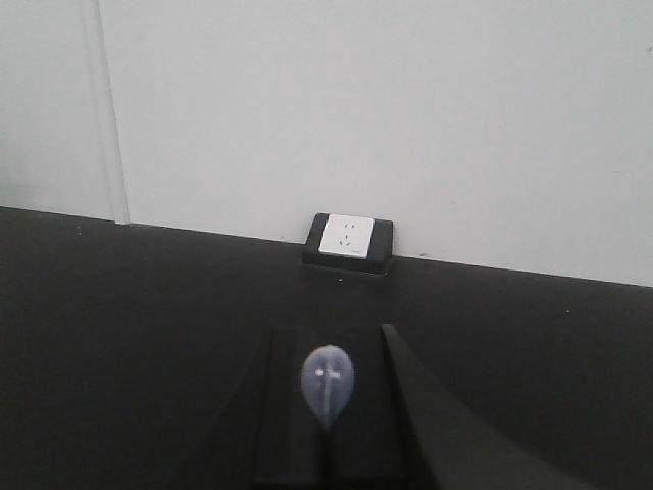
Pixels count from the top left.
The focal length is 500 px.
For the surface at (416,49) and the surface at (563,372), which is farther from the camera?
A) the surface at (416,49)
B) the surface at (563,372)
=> A) the surface at (416,49)
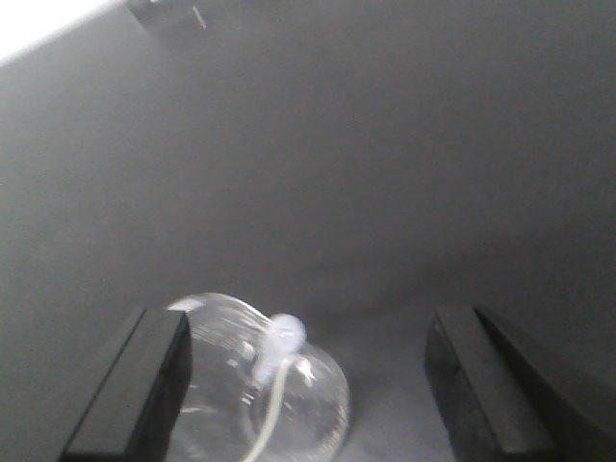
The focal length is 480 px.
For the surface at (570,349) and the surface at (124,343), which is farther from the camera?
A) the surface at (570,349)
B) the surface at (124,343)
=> A) the surface at (570,349)
